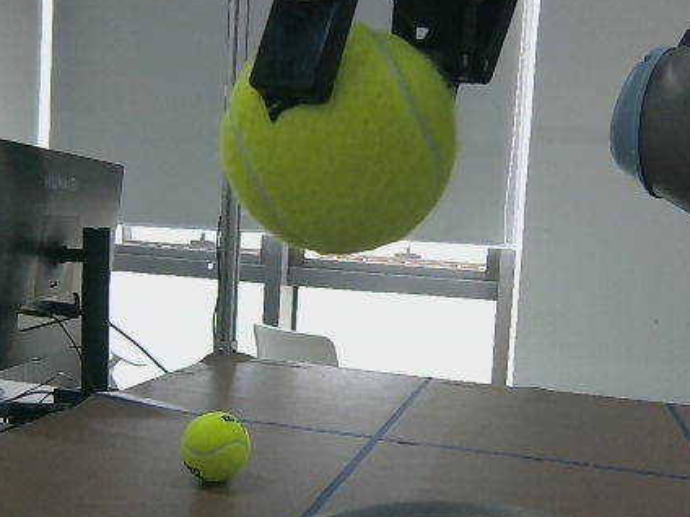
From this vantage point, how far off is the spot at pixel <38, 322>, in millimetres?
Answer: 1153 millimetres.
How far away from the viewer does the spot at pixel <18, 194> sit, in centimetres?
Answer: 107.0 centimetres.
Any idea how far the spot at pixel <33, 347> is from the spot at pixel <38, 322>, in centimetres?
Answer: 3.7 centimetres.
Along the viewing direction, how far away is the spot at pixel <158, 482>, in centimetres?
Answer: 75.2 centimetres.
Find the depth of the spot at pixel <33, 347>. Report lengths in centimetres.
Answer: 115.1 centimetres.
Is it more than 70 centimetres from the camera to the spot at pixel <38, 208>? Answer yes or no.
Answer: Yes.
